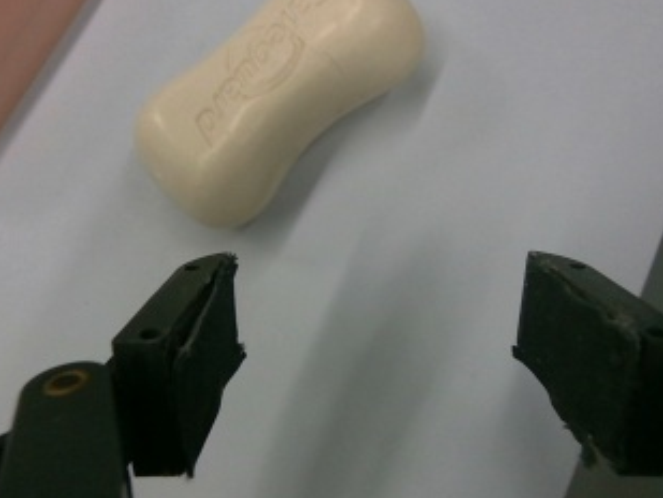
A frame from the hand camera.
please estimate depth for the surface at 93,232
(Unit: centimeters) 16.1
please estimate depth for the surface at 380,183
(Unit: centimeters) 14.9
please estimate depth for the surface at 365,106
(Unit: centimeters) 15.5
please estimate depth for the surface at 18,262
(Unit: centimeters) 16.3
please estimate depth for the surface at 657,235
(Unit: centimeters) 13.5
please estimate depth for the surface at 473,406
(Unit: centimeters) 13.3
